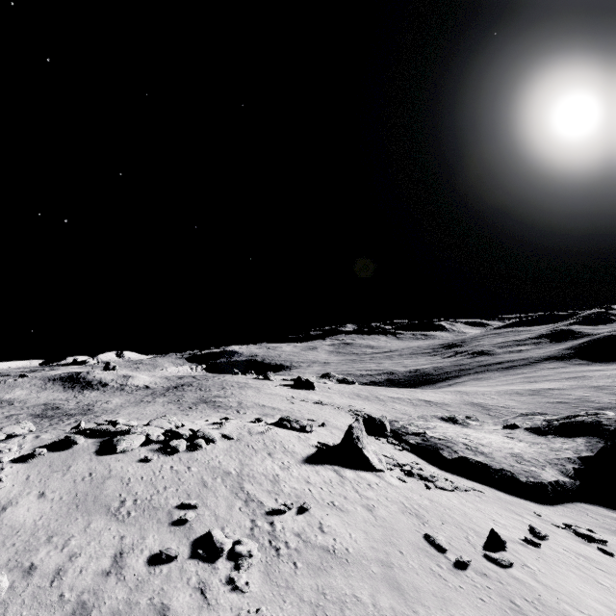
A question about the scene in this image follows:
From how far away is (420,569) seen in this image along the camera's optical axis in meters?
11.7

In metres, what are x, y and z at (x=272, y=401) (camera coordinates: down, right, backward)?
(13.84, -5.18, -45.44)

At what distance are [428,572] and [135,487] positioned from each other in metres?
12.4

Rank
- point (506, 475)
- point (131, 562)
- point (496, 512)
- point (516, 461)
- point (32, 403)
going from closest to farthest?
point (131, 562) → point (496, 512) → point (506, 475) → point (516, 461) → point (32, 403)

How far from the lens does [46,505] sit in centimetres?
1159

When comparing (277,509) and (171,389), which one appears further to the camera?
(171,389)

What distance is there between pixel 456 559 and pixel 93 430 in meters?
20.8

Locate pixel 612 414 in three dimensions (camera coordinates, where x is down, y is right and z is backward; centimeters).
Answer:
(1286, 3684, -3725)

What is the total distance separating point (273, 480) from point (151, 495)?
5995mm

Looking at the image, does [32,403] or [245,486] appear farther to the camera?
[32,403]

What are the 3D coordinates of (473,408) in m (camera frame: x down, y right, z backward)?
(18.85, 30.93, -57.72)

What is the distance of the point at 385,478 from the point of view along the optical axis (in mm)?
19922

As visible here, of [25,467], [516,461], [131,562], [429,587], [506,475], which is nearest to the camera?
[131,562]

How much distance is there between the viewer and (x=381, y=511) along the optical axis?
15328 millimetres

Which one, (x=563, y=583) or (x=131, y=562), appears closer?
(x=131, y=562)

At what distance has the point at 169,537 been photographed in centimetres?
1124

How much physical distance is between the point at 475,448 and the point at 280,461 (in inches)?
827

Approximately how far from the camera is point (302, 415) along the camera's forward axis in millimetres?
37469

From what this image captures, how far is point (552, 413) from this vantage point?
52531 mm

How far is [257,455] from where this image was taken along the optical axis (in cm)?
1911

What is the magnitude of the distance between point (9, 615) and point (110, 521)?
369 cm

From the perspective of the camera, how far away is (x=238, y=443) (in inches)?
806

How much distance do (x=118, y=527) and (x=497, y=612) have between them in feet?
43.7
